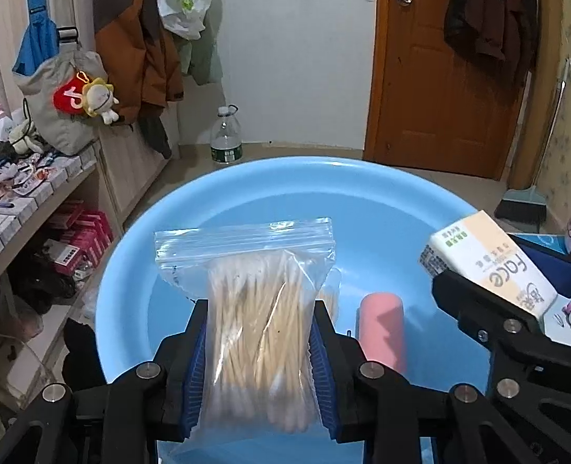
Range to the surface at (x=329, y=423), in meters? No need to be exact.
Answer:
It's roughly 0.07 m from the lens.
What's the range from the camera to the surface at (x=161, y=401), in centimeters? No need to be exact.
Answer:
7 cm.
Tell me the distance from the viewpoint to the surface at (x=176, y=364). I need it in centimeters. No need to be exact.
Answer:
It's 8 cm away.
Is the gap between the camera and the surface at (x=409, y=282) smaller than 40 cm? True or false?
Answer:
True.
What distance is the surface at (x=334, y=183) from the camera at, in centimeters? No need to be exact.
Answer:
The depth is 27 cm.
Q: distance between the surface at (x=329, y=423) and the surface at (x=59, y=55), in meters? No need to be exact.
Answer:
Approximately 0.97 m.
